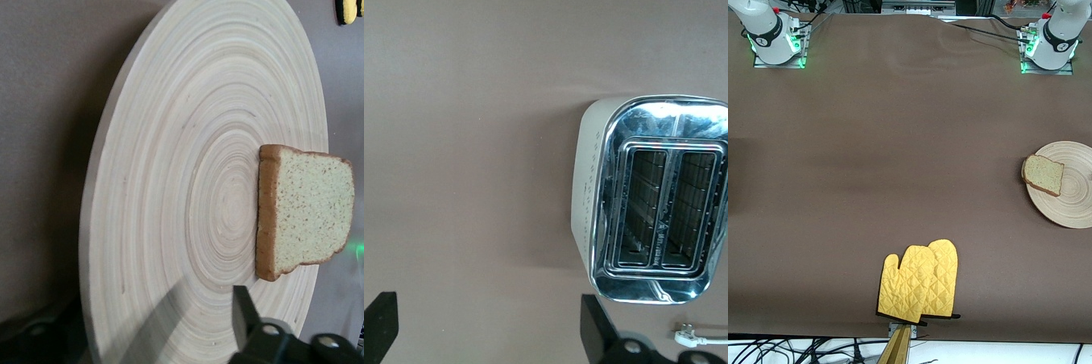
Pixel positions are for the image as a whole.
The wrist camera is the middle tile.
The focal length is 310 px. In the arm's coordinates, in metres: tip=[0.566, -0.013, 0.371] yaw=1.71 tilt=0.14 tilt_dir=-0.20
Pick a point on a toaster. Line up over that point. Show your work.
Toaster: at (664, 202)
Where the gripper would land: (513, 169)
Error right in the image ≈ 0.175 m
Error up in the image ≈ -0.006 m
Image right, in the arm's axes = (cos(yaw), sin(yaw)) = (cos(1.71), sin(1.71)) = (-0.139, 0.990)
Image up, in the arm's axes = (-sin(yaw), cos(yaw)) = (-0.990, -0.139)
Move = error right * image right + error up * image up = 0.175 * (-0.139, 0.990) + (-0.006) * (-0.990, -0.139) = (-0.018, 0.174) m
Goal = tip + move = (0.566, -0.013) + (-0.018, 0.174) = (0.548, 0.161) m
Length of the move = sqrt((-0.018)^2 + 0.174^2) = 0.175 m
Already lined up (within 0.02 m)? 0.175 >= 0.02, so no
